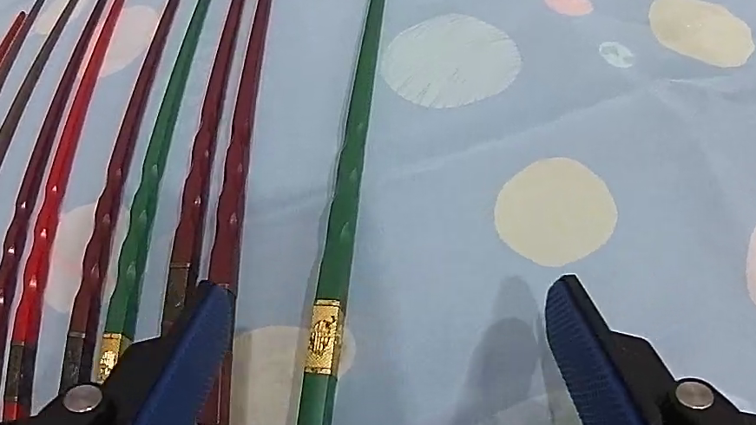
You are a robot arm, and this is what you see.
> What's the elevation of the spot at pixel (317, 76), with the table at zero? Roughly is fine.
Its height is 0 cm.
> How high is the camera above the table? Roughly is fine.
The camera is at 13 cm.
